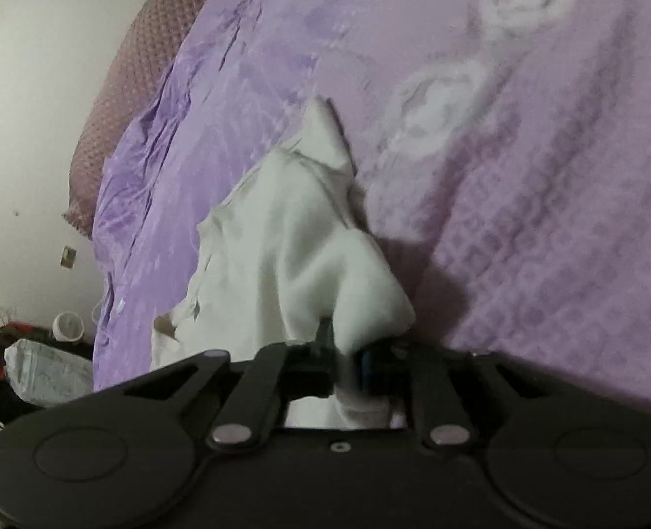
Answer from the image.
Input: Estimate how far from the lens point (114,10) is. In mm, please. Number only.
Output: 1421
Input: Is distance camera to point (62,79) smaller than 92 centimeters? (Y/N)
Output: N
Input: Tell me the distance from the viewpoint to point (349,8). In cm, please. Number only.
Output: 31.0
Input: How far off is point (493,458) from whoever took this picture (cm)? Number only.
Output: 5.2
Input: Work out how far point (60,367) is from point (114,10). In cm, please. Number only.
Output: 194.6
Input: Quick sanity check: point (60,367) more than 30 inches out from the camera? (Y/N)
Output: Y
